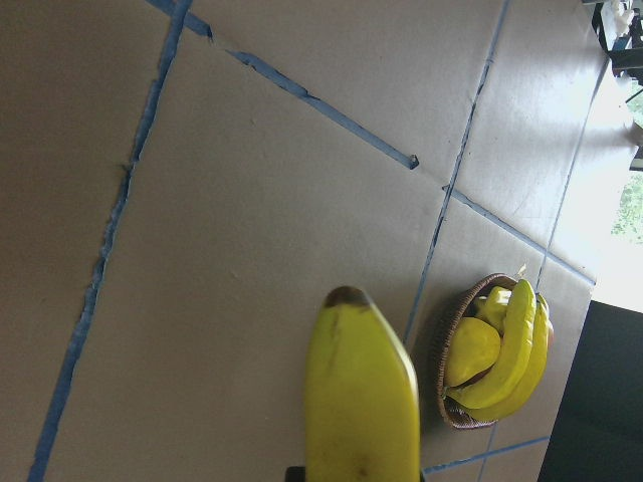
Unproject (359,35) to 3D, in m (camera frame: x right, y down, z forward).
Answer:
(0.034, -0.193, 0.432)

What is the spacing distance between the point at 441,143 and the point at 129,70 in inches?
14.82

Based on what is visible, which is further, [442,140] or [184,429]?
[442,140]

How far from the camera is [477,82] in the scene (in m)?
0.59

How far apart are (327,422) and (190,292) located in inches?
10.33

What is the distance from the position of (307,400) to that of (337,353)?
0.052 ft

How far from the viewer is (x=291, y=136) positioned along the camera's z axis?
40.0cm

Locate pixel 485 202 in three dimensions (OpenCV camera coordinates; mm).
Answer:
(235, -60, 672)

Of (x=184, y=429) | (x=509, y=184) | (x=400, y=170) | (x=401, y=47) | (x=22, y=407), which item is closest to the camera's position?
(x=22, y=407)

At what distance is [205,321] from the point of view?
0.38 meters

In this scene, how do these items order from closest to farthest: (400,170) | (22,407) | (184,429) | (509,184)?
(22,407) < (184,429) < (400,170) < (509,184)

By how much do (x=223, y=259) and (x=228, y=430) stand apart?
0.521 ft

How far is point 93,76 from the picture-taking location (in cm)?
28.3

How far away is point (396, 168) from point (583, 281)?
2.653ft

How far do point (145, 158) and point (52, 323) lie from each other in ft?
0.40

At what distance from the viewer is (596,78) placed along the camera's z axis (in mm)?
890

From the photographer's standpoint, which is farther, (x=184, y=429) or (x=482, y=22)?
(x=482, y=22)

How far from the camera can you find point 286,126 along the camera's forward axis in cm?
39.4

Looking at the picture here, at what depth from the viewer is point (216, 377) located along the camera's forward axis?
0.40 metres

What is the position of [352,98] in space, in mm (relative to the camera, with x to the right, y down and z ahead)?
(29, -137, 442)

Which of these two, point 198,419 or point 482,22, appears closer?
point 198,419

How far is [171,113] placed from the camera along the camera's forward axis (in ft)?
1.06

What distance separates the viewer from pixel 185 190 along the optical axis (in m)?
0.34
